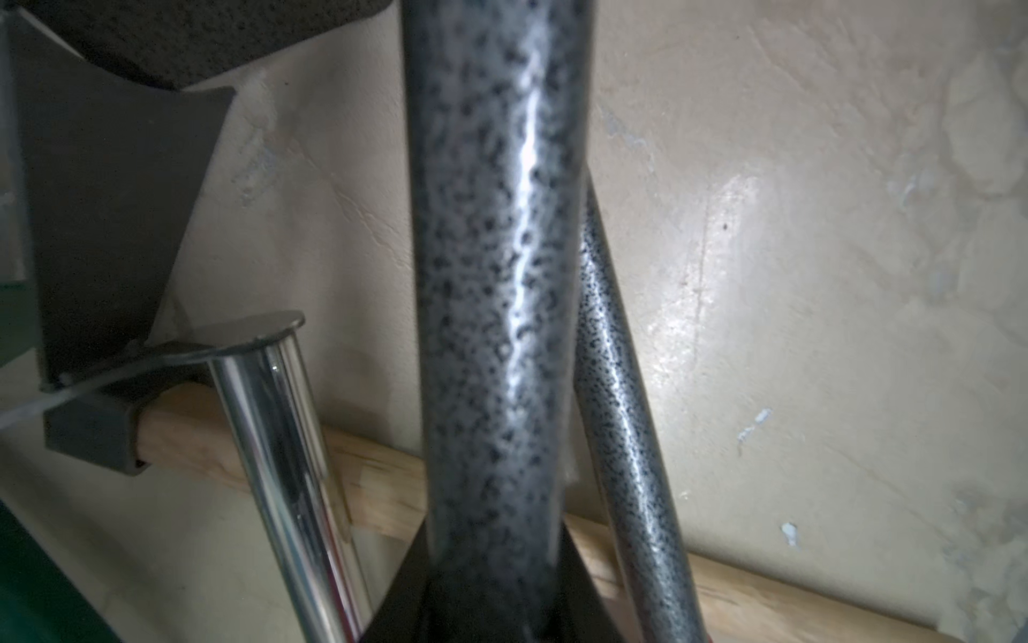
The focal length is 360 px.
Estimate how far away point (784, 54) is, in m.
0.12
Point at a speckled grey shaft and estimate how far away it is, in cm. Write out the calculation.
Pixel: (608, 378)
Endpoints: (585, 427), (649, 410)
Size in pixels = √((649 − 585)² + (427 − 410)²) = 66 px
Physical size ≈ 2.2 cm
Depth = focal length × physical size / size in pixels = 360 × 2.2 / 66 = 12.0 cm
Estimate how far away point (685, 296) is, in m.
0.14
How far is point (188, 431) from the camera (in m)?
0.13
